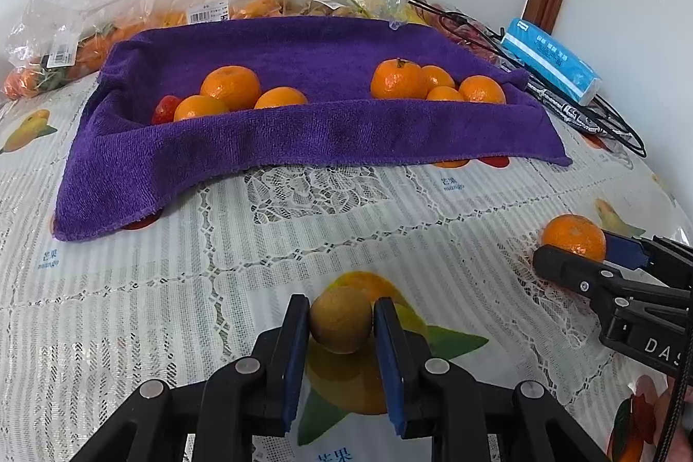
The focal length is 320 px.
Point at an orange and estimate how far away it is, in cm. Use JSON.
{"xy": [398, 79], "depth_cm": 20.8}
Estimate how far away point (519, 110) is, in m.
0.208
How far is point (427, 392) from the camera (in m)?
0.071
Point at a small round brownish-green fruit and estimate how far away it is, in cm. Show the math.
Location: (341, 310)
Endpoints: (340, 286), (340, 354)
Size in pixels = 354 - 286 = 68 px
Real size ≈ 2.5 cm
Distance = focal length * real size / size in pixels = 320 * 2.5 / 68 = 11.8 cm
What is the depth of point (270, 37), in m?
0.286
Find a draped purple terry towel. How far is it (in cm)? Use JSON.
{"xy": [129, 166], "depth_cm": 12.7}
